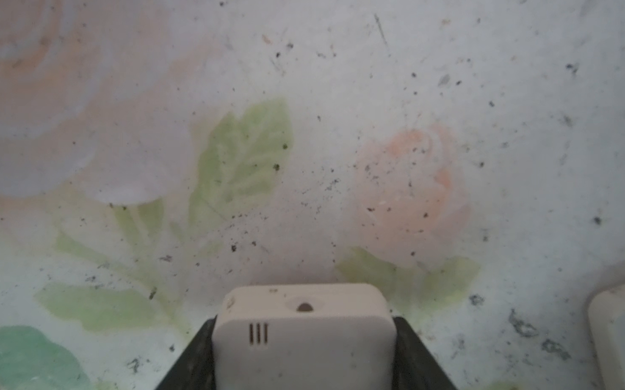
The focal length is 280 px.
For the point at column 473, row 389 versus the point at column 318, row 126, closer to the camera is the point at column 318, row 126.
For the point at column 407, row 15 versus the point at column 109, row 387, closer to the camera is the point at column 407, row 15.
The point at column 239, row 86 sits 0.10m from the camera.
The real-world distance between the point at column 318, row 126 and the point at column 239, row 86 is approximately 0.03m.
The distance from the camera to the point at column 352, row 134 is 0.10m.
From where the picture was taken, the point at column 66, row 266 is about 0.11m away.
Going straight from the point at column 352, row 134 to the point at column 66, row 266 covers 0.12m.
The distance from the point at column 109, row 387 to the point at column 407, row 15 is 0.18m.
